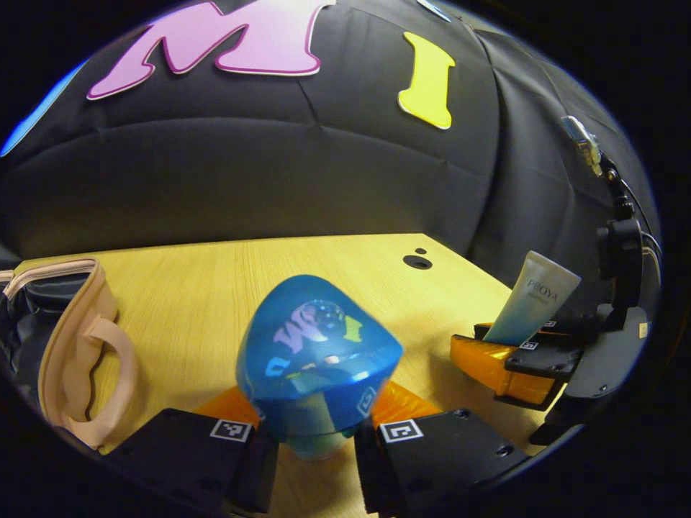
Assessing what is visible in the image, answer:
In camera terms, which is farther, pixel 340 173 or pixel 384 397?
pixel 340 173

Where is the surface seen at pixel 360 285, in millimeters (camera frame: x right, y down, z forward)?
(21, 41, 312)

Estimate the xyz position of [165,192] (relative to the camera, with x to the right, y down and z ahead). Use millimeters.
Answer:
(-269, -119, 263)

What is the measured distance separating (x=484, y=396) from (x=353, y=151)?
16.33 inches

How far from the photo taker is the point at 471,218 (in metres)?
0.60

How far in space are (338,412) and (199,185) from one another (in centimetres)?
35.9

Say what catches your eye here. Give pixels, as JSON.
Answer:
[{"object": "blue-capped bottle", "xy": [315, 356]}, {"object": "suitcase", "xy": [67, 338]}]

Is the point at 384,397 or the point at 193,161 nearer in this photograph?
the point at 384,397

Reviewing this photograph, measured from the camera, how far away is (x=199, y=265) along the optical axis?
11.94 inches

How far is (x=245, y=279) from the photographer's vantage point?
29.0cm

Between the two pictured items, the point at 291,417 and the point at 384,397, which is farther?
the point at 384,397

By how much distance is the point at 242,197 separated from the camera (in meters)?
0.33

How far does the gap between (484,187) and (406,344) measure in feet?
1.90

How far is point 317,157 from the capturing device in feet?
1.09

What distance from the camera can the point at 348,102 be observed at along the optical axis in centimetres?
28.6

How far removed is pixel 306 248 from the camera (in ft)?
1.30

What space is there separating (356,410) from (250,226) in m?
0.37

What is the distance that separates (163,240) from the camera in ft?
1.03
